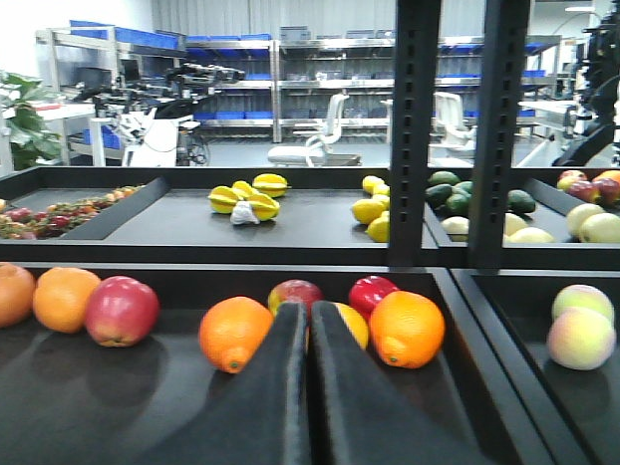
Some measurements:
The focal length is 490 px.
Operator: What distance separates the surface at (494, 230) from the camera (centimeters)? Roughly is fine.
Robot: It's about 76 centimeters away.
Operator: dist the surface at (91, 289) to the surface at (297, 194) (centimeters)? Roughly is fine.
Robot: ~86 centimeters
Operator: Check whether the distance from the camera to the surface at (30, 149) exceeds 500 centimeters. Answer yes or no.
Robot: no
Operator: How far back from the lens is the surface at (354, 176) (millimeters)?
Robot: Roughly 1541 millimeters.
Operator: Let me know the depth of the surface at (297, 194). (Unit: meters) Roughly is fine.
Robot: I'd estimate 1.50 meters.
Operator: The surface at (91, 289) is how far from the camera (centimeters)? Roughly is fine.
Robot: Estimated at 71 centimeters.
